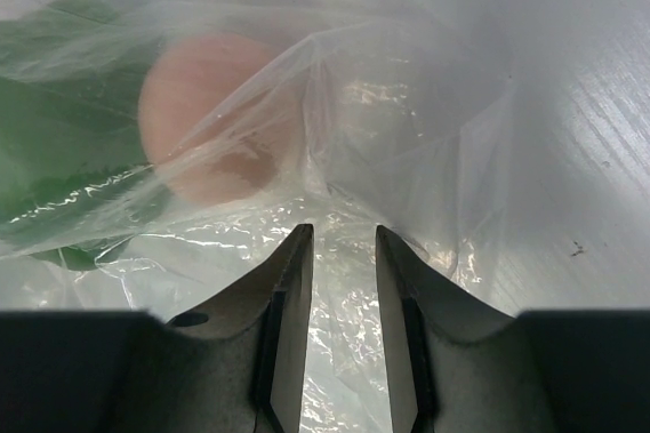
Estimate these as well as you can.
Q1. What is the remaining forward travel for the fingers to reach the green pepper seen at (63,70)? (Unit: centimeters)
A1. 4.6 cm from the fingertips.

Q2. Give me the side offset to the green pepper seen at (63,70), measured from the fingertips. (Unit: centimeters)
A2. Looks like 9.7 cm to the left.

